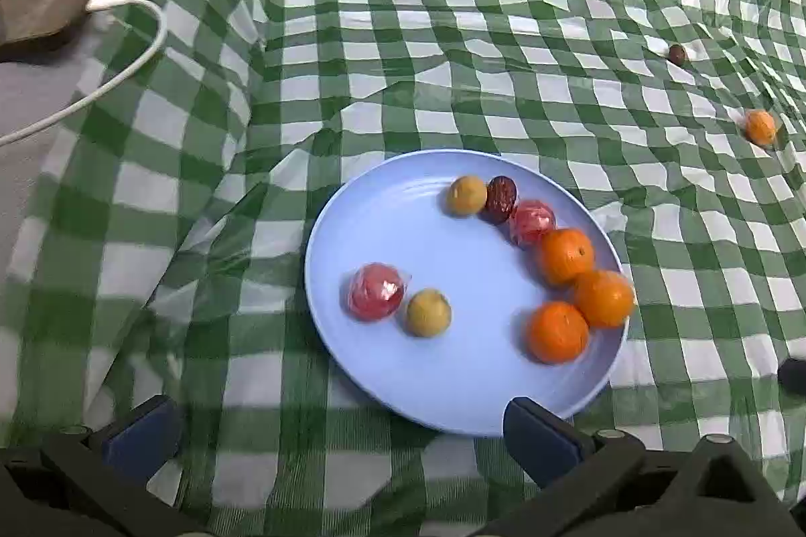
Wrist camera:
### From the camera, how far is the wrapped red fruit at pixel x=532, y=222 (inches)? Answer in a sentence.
The wrapped red fruit at pixel x=532, y=222 is at a depth of 11.8 in.

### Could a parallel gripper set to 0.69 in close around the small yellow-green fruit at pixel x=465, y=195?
No

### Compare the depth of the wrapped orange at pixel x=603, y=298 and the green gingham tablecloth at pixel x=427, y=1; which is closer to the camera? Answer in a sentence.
The wrapped orange at pixel x=603, y=298 and the green gingham tablecloth at pixel x=427, y=1 differ in depth, and the closer of them is the wrapped orange.

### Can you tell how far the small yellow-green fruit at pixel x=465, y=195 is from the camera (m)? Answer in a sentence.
The camera sees the small yellow-green fruit at pixel x=465, y=195 at a depth of 0.320 m.

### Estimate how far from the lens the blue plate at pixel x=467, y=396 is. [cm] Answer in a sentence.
The estimated depth of the blue plate at pixel x=467, y=396 from the camera is 26.3 cm.

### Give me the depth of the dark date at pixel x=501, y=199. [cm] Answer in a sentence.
Looking through the camera, the dark date at pixel x=501, y=199 is about 31.8 cm away.

